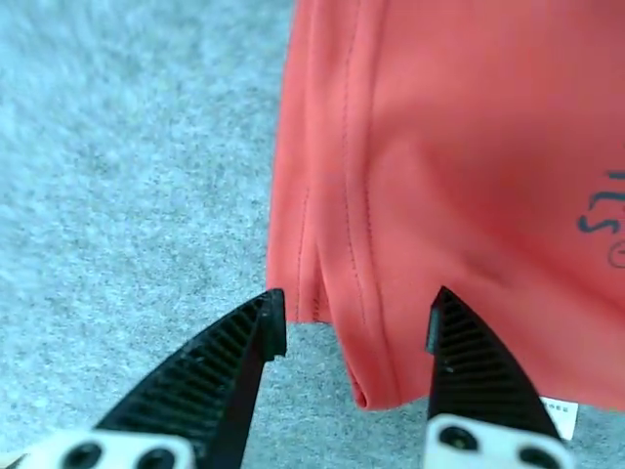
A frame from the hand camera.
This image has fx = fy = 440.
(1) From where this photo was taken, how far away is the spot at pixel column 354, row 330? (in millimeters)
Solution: Somewhere near 146 mm.
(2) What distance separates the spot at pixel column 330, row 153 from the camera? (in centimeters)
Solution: Roughly 12.0 cm.
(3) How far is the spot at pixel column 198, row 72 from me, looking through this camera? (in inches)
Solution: 4.7 in, roughly.
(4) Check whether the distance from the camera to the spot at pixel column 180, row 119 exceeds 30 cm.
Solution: no
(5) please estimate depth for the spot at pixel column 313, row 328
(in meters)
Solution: I'd say 0.167 m.
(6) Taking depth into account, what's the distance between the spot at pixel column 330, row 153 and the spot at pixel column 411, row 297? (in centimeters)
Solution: That's roughly 5.3 cm.
